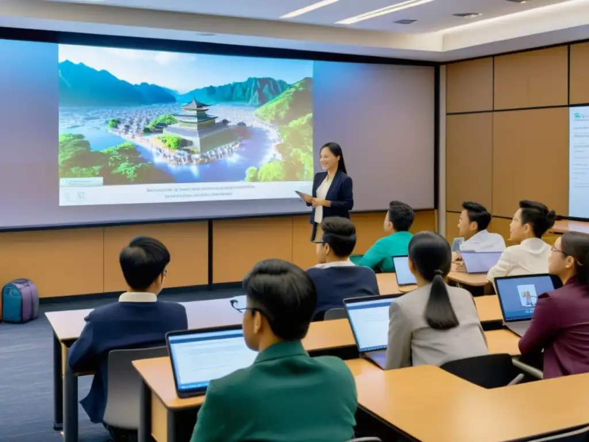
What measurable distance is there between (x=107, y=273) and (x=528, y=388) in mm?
5647

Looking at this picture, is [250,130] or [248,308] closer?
[248,308]

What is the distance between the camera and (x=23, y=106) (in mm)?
6602

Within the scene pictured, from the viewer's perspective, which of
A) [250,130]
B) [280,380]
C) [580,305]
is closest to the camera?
[280,380]

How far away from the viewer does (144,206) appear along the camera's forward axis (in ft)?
23.9

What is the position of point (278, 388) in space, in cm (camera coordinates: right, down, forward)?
(-4, 39, 157)

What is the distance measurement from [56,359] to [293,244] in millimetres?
4728

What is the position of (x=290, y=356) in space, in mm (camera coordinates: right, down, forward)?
(-9, 324, 1631)

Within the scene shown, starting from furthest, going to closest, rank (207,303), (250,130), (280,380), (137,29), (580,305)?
(250,130) → (137,29) → (207,303) → (580,305) → (280,380)

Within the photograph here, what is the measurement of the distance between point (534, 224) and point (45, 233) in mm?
4755

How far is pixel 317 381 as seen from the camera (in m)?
1.62

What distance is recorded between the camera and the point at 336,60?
8219 millimetres

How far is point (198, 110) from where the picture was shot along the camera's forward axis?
294 inches

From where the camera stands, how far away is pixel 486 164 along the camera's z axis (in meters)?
8.62

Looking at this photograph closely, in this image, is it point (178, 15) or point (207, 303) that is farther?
point (178, 15)

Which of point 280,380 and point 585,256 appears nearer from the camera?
point 280,380

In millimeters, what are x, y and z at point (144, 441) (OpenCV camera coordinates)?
(-590, 866, 2680)

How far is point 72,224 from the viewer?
6.90m

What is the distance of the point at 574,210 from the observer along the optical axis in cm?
747

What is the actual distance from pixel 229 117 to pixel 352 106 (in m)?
1.69

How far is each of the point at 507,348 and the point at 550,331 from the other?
0.41m

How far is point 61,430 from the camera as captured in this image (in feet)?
12.6

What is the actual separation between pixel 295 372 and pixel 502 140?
24.1 feet
